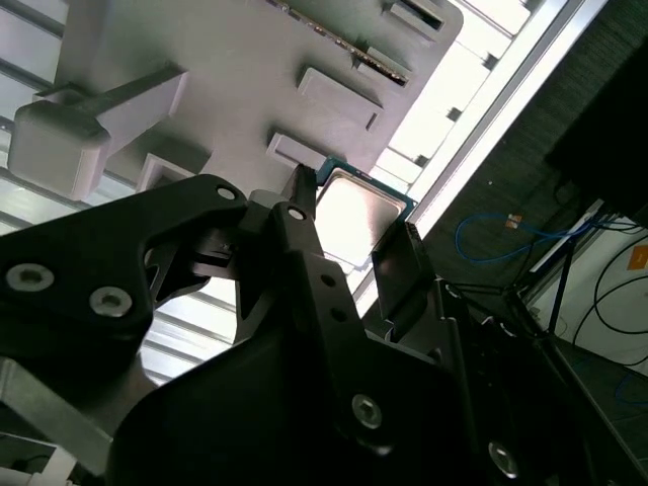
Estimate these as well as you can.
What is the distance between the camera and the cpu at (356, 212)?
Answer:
Close to 5.9 inches.
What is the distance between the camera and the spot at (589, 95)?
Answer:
Close to 42.9 inches.
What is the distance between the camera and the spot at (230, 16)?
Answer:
Close to 9.7 inches.
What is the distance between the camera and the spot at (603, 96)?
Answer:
Close to 42.3 inches.
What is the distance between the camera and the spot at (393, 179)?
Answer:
Close to 12.2 inches.
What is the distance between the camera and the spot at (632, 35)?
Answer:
Close to 40.0 inches.
